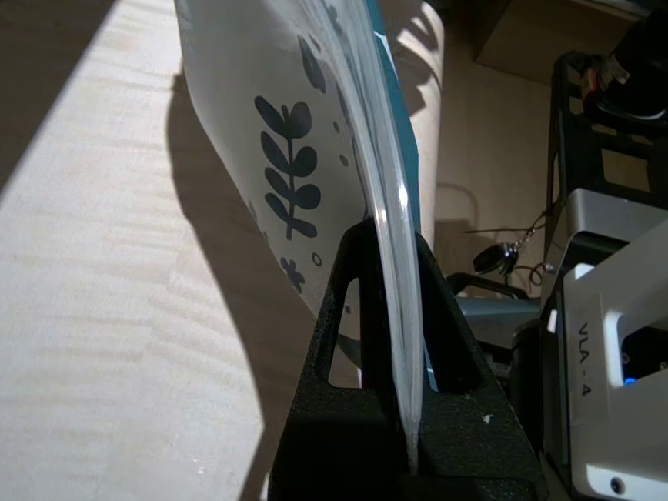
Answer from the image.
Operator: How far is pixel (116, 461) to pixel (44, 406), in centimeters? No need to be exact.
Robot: About 3 centimeters apart.
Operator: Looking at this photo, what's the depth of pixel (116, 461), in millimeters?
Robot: Depth: 183 millimeters.
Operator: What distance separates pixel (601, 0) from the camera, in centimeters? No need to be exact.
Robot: It's about 123 centimeters away.
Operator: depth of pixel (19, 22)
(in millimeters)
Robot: Looks like 267 millimeters.
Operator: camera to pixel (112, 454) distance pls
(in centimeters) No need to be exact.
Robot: 18 centimeters, roughly.
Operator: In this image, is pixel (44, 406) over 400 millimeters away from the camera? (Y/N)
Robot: N
